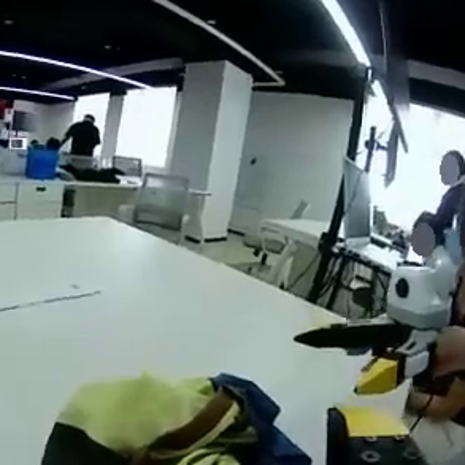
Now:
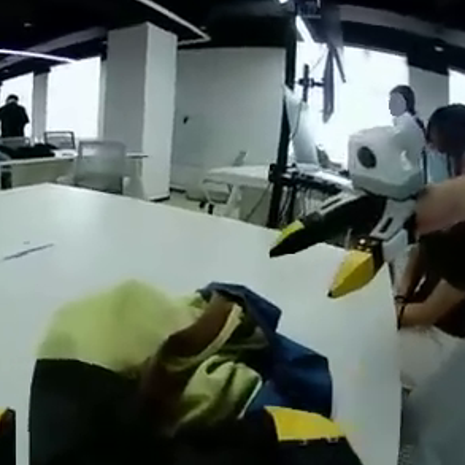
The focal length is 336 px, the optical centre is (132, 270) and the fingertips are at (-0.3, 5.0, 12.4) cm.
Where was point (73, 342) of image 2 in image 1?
[86, 416]
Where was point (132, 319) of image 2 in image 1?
[138, 408]
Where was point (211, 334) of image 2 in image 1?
[202, 432]
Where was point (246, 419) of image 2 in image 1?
out of view
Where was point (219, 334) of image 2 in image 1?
[210, 432]
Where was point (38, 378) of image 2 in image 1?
[55, 436]
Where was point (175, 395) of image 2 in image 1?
out of view
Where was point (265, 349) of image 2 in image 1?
[255, 444]
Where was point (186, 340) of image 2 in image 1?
[178, 437]
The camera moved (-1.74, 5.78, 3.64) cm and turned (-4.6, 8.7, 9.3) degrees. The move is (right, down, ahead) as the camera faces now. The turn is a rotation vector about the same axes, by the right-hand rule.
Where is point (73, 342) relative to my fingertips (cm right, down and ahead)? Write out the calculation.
Match in image 1: (86, 416)
Lens distortion: too large to triangulate
Depth by eye ≈ 20.9 cm
Right of the camera = (x − centre x) × depth / focal length = (73 − 132) × 20.9 / 336 = -3.7 cm
Down from the camera = (y − centre y) × depth / focal length = (342 − 270) × 20.9 / 336 = 4.5 cm
Offset = (right, down, depth) − fingertips = (-3.7, 4.5, 20.9) − (-0.3, 5.0, 12.4) = (-3.4, -0.5, 8.5) cm
Between the fingers? no
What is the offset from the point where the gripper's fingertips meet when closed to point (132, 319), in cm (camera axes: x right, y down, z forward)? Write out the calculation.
Match in image 1: (138, 408)
Lens distortion: too large to triangulate
Depth by eye ≈ 21.4 cm
Right of the camera = (x − centre x) × depth / focal length = (132 − 132) × 21.4 / 336 = 0.0 cm
Down from the camera = (y − centre y) × depth / focal length = (319 − 270) × 21.4 / 336 = 3.1 cm
Offset = (right, down, depth) − fingertips = (0.0, 3.1, 21.4) − (-0.3, 5.0, 12.4) = (0.3, -1.9, 9.0) cm
Between the fingers? no
